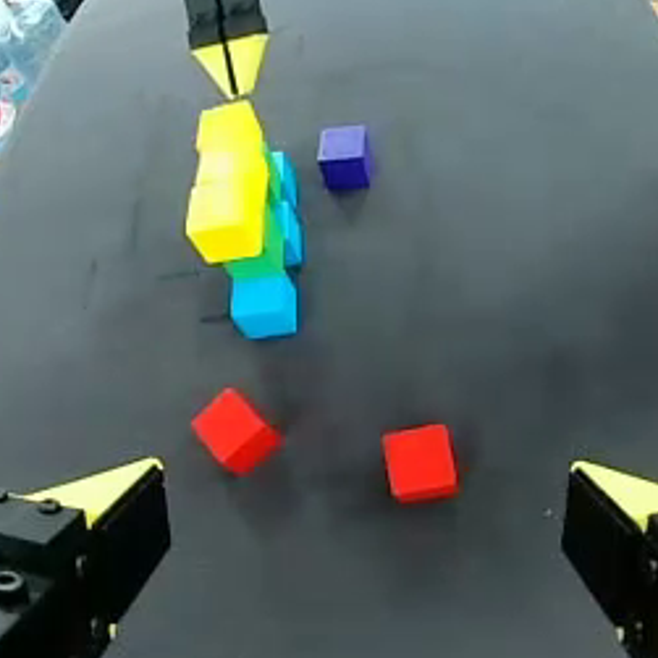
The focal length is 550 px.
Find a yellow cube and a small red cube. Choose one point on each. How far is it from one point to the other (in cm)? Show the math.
Yellow cube: at (224, 211), depth ~ 26.5 cm
Small red cube: at (418, 454), depth ~ 24.5 cm
Gap in the image plane ~ 14.8 cm
Depth gap = 26.5 - 24.5 = 2.0 cm
Distance = sqrt(gap in the image plane**2 + depth gap**2) = sqrt(14.8**2 + 2.0**2) = 14.9 cm
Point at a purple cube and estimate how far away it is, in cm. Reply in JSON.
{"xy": [347, 158], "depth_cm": 35.1}
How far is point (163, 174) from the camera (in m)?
0.421
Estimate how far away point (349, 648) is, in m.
0.224
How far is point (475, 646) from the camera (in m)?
0.215
